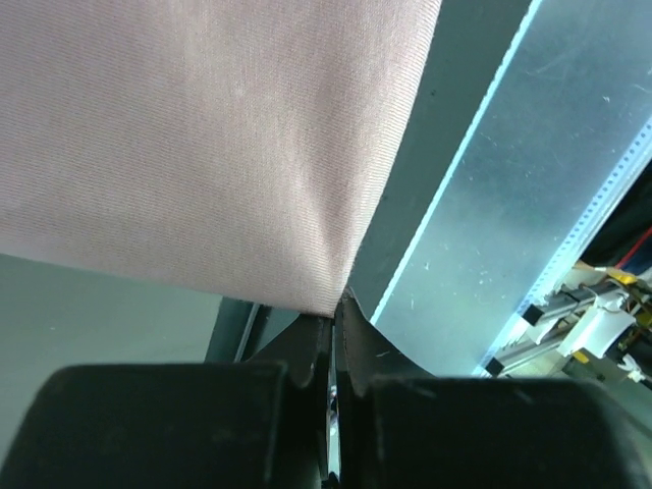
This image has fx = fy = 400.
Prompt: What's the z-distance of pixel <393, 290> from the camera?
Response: 36.3cm

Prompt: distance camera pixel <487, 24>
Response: 24.7cm

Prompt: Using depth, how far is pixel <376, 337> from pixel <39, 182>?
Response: 10.1cm

